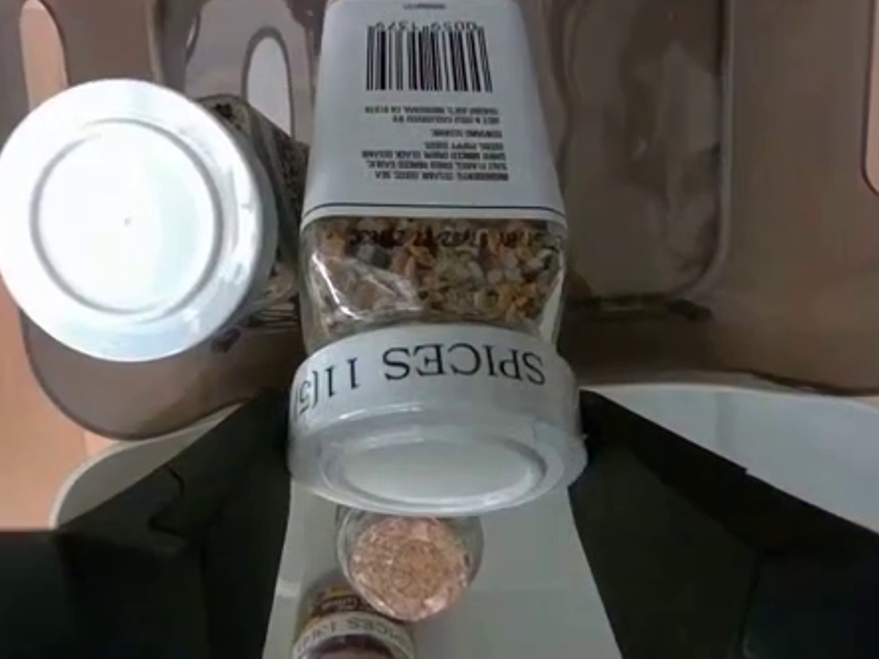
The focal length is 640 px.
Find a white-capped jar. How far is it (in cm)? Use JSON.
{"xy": [435, 423], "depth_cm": 8.2}
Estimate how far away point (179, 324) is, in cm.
10.1
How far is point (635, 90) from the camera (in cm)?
20.0
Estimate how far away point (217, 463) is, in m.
0.08
